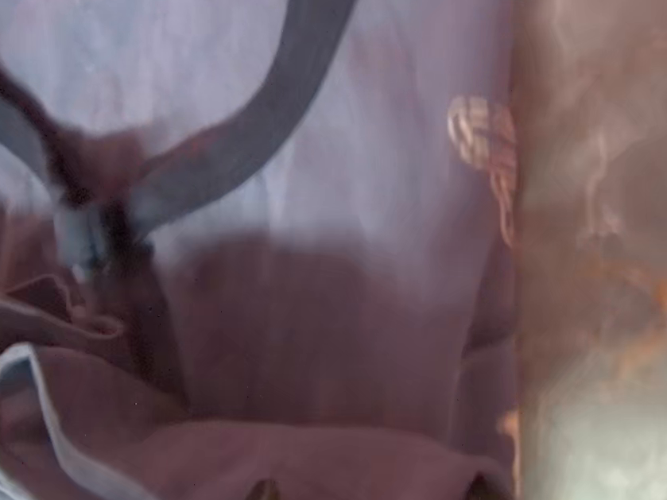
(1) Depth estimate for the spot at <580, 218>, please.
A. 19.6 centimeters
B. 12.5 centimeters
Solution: B. 12.5 centimeters
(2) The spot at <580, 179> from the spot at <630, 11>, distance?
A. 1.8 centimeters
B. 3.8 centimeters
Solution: B. 3.8 centimeters
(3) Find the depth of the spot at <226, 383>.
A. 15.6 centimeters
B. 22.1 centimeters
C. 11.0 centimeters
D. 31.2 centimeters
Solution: A. 15.6 centimeters
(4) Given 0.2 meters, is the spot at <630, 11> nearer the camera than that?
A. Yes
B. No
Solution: A. Yes
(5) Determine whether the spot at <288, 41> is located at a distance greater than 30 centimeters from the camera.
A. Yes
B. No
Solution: B. No
